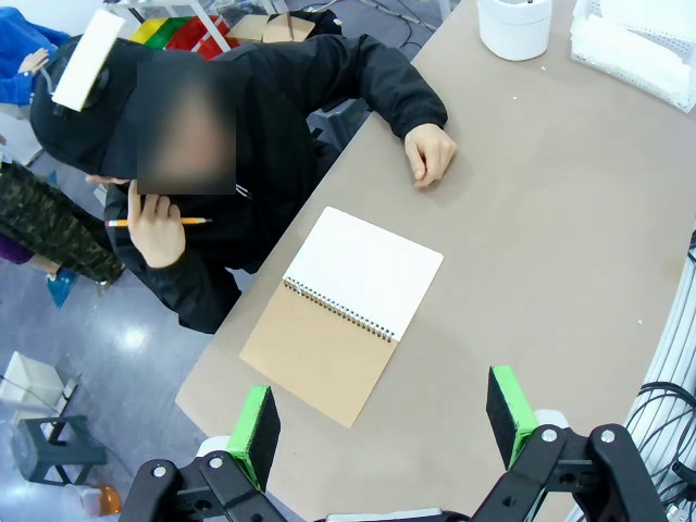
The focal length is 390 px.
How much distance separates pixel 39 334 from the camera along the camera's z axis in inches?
77.54

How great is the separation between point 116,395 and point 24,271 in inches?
59.40

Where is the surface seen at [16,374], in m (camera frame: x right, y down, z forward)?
(-1.780, 0.580, 1.517)

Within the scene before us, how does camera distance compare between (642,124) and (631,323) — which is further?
(642,124)

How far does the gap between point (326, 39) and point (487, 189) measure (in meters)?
0.388

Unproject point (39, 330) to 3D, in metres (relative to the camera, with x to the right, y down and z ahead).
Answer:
(-2.004, 0.412, 1.981)

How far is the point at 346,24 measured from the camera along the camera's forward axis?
210.8 centimetres

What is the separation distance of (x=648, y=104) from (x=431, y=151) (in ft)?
1.487

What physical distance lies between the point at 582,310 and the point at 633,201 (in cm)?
20.4

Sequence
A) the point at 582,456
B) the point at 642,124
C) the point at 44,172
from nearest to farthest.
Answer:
the point at 582,456, the point at 642,124, the point at 44,172

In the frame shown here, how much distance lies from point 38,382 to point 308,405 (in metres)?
1.938

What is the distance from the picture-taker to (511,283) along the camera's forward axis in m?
0.517

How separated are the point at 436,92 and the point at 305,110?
0.791ft

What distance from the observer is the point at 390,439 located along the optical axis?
0.495 metres

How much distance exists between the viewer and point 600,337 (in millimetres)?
456

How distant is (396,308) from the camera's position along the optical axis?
55.0 centimetres

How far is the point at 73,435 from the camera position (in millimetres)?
1622

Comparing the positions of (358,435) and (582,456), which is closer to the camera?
(582,456)

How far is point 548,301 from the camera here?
1.623 feet

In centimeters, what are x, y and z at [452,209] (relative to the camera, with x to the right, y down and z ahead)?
(15.9, -8.7, 57.6)

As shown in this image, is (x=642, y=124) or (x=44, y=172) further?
(x=44, y=172)

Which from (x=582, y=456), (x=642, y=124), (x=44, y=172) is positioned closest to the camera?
(x=582, y=456)

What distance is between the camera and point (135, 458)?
152.7cm
